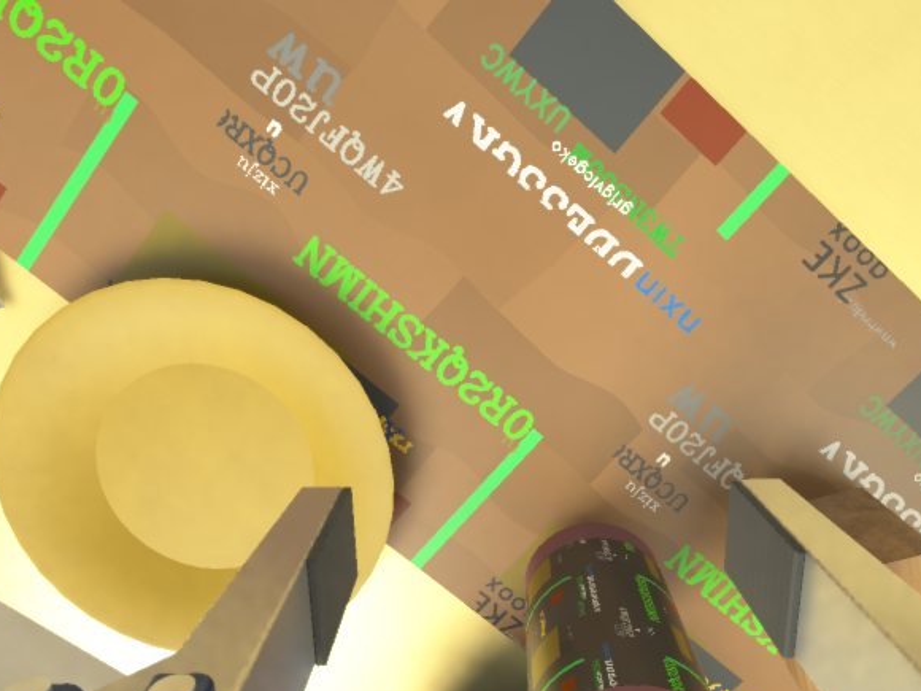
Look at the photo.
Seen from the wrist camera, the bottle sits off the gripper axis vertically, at 0.084 meters down.
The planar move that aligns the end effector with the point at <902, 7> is 0.149 meters right and 0.135 meters up.
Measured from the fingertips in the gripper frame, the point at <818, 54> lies 0.119 meters right, 0.119 meters up and 0.164 meters forward.
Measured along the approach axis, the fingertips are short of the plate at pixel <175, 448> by 0.171 meters.
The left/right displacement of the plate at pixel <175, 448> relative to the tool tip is 0.152 meters left.
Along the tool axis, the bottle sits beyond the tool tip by 0.073 meters.
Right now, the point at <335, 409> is 0.178 meters from the gripper tips.
